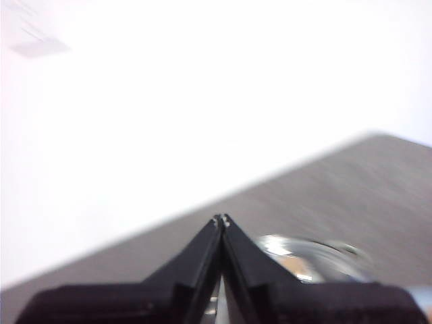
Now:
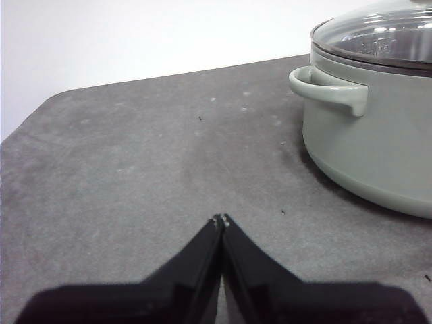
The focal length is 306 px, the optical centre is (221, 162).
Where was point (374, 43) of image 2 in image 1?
hidden
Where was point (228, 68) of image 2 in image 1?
[129, 237]
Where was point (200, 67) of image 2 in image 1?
[101, 240]
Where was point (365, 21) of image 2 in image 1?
hidden
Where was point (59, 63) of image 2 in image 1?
out of view
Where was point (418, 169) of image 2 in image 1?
out of view
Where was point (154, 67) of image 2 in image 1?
[53, 254]
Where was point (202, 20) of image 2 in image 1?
[97, 204]
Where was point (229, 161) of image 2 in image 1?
out of view
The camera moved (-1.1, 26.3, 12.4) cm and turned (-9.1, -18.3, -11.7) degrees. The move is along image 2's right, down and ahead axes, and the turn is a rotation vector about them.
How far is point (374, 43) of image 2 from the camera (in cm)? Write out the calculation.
Match in image 1: hidden, so can't triangulate
Depth ≈ 34.8 cm
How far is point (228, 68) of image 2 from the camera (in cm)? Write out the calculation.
Match in image 1: (129, 237)
Lens distortion: small
Without the rotation = (129, 237) rotated by (9.1, 18.3, 11.7) degrees = (222, 176)
Parallax in y = 176 − 68 = 108 px
Pixels from centre = 176 − 162 = 14 px
Depth = (focal length × move down − pixels from centre × move ahead) / parallax = (306 × 26.3 − 14 × 12.4) / 108 = (8047.8 − 173.6) / 108 = 7874.2 / 108 = 72.9 cm
